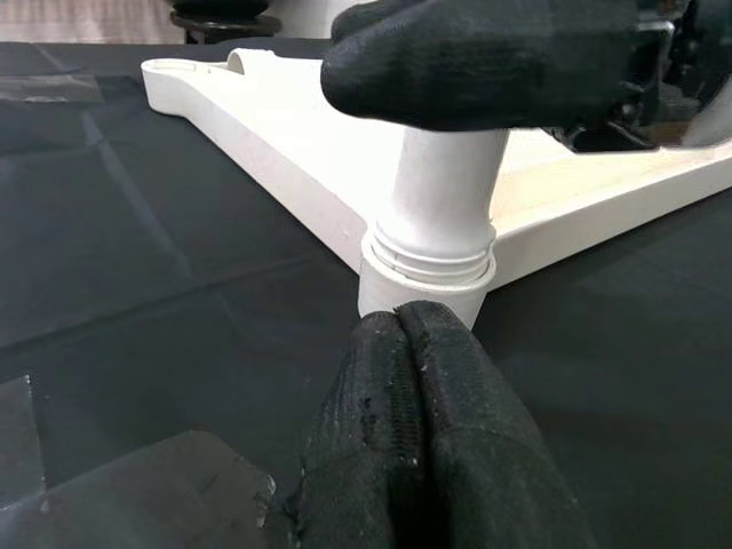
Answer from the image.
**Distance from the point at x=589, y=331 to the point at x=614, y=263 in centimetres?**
7.1

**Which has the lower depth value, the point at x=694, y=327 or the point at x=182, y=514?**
point at x=182, y=514

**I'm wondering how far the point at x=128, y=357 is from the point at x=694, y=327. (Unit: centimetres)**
24.6

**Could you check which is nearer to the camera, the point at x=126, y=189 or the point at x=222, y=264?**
point at x=222, y=264

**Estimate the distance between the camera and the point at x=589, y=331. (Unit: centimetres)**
20.8

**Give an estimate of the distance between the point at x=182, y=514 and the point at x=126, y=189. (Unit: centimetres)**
20.0

